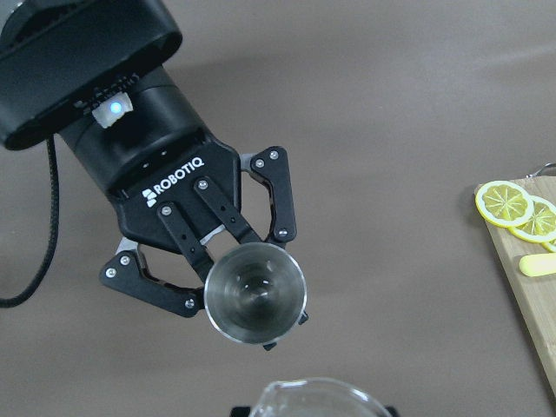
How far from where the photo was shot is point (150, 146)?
21.7cm

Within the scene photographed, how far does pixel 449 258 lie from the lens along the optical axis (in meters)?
0.443

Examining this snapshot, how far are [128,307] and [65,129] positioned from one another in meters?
0.263

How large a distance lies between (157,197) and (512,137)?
0.470 m

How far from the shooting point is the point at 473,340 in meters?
0.403

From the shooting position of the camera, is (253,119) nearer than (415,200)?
No

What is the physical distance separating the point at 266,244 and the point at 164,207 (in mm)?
72

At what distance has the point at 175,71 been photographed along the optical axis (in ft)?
1.957

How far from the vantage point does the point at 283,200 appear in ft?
0.804

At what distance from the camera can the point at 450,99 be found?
1.797 ft

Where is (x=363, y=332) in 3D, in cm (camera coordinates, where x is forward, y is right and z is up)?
(41.1, 8.6, -12.8)

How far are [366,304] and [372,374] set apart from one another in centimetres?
6.9

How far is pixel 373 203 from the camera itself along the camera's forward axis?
0.479 metres

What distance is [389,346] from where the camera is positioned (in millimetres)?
404

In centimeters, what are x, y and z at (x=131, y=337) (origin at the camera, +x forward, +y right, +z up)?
(41.9, -15.4, -13.6)

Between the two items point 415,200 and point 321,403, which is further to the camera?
point 415,200

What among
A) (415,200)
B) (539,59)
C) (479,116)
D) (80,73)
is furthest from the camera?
(539,59)

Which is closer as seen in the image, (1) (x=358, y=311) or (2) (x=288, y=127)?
(1) (x=358, y=311)

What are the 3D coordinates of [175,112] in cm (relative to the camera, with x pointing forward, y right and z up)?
(22.6, -5.8, 5.3)

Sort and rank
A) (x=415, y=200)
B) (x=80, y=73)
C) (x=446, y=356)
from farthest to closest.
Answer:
(x=415, y=200)
(x=446, y=356)
(x=80, y=73)

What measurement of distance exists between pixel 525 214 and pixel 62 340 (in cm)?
51.0

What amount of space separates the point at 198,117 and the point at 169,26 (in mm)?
75

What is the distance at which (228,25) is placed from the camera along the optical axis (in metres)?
0.638
